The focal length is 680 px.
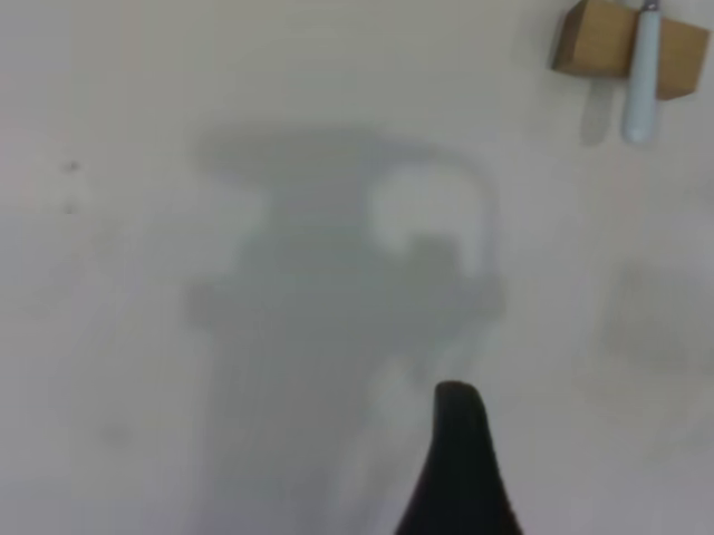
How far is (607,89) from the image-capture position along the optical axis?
359 mm

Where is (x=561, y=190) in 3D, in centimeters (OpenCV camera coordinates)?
(10.4, -4.5, 36.2)

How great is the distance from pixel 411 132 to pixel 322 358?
128mm

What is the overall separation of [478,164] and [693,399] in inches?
6.77

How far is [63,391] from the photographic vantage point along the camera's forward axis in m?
0.360

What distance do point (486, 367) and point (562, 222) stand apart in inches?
3.42

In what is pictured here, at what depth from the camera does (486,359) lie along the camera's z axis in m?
0.366

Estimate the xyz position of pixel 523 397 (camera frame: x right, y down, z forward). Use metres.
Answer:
(0.086, 0.065, 0.368)

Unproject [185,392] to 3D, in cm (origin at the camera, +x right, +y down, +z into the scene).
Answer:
(-9.4, 6.2, 36.2)

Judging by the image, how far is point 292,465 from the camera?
36.7 cm

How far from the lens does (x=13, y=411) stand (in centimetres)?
36.0

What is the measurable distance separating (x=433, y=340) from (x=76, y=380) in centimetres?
18.8

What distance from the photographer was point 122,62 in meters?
0.351

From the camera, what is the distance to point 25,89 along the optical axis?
35.0 centimetres

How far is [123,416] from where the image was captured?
0.362m

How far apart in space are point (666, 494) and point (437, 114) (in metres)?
0.240

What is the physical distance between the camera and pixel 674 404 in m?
0.371

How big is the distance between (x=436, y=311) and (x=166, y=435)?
157 millimetres
